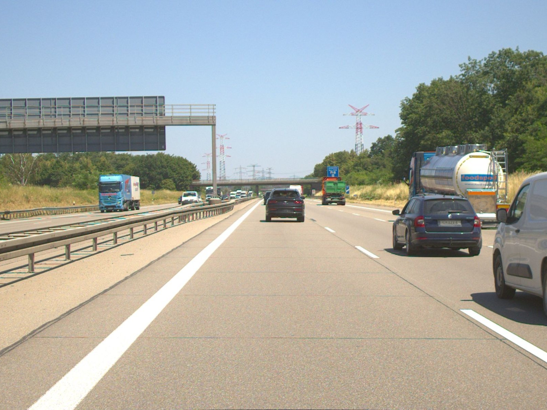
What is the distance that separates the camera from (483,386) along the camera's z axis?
30.8ft

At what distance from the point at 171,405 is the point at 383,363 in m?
2.79

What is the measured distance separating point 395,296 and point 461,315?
2.76 m

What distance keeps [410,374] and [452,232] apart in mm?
16392

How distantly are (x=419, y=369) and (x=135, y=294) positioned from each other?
794cm

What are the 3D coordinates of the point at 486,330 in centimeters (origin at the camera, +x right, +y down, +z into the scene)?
(239, 140, 1312)

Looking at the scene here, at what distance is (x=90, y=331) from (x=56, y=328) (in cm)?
43

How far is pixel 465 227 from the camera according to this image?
1021 inches

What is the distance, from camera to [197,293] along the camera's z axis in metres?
17.5

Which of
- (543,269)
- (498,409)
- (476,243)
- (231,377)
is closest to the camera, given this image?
(498,409)

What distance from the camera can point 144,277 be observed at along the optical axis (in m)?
20.7

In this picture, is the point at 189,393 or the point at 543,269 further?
the point at 543,269

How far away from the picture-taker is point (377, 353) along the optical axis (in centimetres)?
1118

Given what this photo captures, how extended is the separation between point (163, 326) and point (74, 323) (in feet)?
3.55

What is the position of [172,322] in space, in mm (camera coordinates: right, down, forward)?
(-1175, 1359, 13675)

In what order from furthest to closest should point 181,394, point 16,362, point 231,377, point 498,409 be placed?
point 16,362 → point 231,377 → point 181,394 → point 498,409

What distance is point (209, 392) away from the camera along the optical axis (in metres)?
8.98

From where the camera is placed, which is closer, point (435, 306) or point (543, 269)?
point (543, 269)

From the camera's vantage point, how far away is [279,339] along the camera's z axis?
40.0ft

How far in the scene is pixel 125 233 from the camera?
33.7 m

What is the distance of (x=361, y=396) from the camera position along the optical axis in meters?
8.80

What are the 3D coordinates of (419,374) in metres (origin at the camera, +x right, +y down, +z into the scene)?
(1.24, 1.43, 9.92)

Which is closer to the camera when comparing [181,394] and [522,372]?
[181,394]
